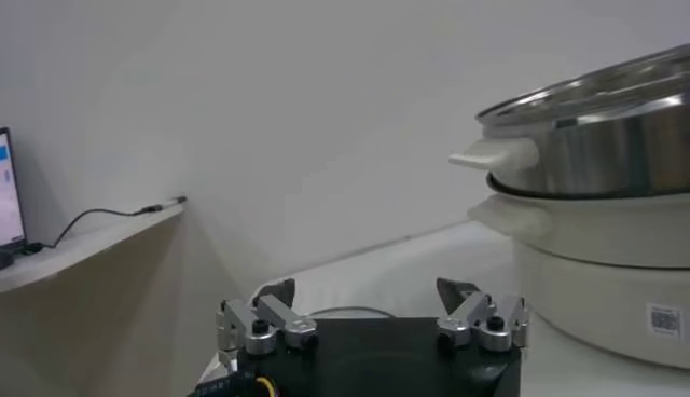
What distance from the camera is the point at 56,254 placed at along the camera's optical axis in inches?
19.82

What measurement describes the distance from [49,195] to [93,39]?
1.093 feet

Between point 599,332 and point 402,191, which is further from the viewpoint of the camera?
point 402,191

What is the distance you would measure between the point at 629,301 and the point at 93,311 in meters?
0.956

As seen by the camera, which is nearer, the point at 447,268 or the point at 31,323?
the point at 447,268

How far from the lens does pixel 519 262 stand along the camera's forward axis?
14.53 inches

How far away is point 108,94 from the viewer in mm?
670

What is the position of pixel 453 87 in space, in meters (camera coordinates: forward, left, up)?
(0.646, -0.192, 0.208)

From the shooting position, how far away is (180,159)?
0.696 m

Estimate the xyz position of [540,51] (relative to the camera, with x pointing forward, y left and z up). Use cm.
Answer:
(62.5, -34.2, 26.8)

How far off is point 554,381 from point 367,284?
0.317 m

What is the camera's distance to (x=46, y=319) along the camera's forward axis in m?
0.793

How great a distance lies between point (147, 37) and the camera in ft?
2.108

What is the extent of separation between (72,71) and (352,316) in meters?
0.685

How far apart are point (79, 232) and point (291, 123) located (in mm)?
505

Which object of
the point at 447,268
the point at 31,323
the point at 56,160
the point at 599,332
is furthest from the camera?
the point at 31,323

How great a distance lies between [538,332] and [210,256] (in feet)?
2.040

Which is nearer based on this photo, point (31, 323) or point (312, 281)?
point (312, 281)

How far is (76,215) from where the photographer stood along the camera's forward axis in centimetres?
73.5

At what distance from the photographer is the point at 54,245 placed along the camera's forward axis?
630 mm

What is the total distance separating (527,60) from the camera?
629mm

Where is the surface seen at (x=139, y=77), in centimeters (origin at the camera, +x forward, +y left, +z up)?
(66.0, 39.3, 23.4)

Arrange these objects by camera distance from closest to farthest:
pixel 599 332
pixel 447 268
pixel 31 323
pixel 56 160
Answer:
1. pixel 599 332
2. pixel 447 268
3. pixel 56 160
4. pixel 31 323
